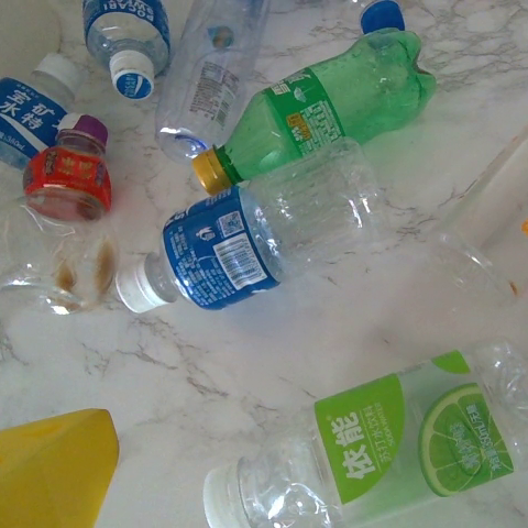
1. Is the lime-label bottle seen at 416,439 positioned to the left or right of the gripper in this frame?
I'd say right.
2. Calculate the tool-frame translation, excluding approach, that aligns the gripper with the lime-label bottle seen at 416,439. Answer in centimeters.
It's 3.6 centimeters to the right and 6.9 centimeters down in the gripper's frame.
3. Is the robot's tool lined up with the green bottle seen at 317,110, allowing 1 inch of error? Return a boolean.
False
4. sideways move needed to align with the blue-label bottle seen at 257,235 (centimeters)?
Should be 3.9 centimeters to the left.
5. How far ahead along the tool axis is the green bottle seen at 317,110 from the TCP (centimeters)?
19.9 centimeters ahead.
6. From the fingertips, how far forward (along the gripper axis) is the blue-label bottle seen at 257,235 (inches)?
Around 5.7 inches to go.
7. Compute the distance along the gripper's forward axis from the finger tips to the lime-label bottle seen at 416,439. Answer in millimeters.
Still 65 millimeters.
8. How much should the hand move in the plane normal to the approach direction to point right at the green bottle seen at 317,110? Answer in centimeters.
The alignment correction needed for the green bottle seen at 317,110 in gripper coordinates is 0.9 centimeters to the left and 5.0 centimeters up.
